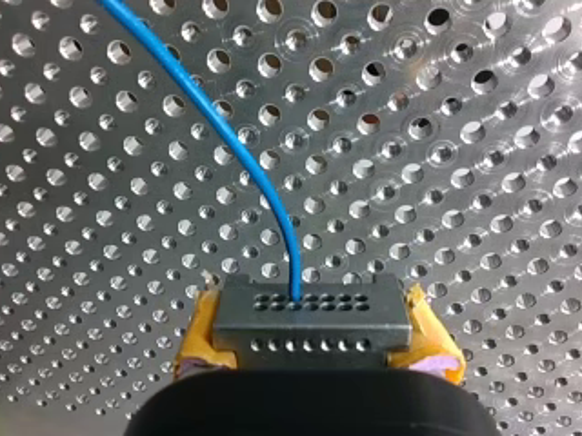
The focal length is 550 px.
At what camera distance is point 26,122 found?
24.4 centimetres

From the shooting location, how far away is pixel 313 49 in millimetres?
207

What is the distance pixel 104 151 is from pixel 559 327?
226 millimetres

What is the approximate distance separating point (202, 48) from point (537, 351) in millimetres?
211

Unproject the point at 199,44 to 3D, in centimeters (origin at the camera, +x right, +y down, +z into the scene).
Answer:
(-3.5, -6.6, 21.3)

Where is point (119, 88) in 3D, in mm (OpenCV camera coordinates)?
(-70, -53, 228)

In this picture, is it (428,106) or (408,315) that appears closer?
(408,315)

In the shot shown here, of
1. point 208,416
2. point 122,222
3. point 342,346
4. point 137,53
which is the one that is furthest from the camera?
point 122,222

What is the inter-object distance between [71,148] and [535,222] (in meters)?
0.204

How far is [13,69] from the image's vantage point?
0.234 meters

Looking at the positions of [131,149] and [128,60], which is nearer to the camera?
[128,60]

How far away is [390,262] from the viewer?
0.831 ft

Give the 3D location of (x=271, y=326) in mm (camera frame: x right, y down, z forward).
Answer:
(-4, 22, 112)

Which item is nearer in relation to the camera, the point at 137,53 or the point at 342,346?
the point at 342,346

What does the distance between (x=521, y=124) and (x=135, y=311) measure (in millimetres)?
212

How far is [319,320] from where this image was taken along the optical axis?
0.113m

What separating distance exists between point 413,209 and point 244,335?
0.142m

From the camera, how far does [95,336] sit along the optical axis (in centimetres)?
31.6

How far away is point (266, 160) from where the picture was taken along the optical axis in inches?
9.38

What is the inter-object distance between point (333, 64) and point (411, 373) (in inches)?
5.90

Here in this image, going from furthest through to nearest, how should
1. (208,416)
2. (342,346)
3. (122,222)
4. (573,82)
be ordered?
(122,222) → (573,82) → (342,346) → (208,416)

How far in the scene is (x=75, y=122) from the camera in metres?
0.240

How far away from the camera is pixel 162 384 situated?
0.328 m
